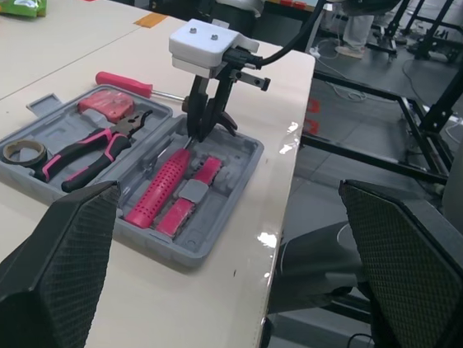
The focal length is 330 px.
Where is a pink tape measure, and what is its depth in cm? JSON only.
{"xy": [107, 102], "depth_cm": 41.1}
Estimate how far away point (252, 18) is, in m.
0.328
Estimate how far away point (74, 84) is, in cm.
47.4
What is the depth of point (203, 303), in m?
0.239
